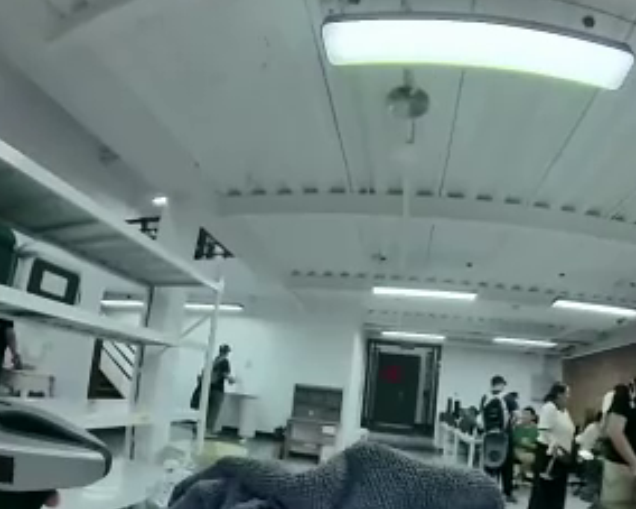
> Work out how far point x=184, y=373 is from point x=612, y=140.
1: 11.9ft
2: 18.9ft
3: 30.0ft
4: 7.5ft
2
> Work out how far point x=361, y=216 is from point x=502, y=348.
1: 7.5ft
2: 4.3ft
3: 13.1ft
3
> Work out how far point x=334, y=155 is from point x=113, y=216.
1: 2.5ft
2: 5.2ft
2
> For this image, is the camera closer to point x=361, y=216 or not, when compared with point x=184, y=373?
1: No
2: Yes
2
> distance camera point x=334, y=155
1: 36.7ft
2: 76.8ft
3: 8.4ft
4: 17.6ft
3
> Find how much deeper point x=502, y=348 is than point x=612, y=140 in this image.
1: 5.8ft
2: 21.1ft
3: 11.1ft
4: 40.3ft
3
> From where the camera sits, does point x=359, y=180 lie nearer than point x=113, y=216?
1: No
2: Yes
1
